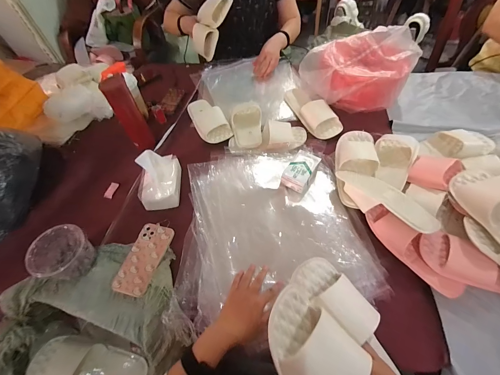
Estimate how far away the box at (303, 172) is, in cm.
66.3
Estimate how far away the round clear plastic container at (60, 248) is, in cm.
56.3
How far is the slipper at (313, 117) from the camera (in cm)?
81.8
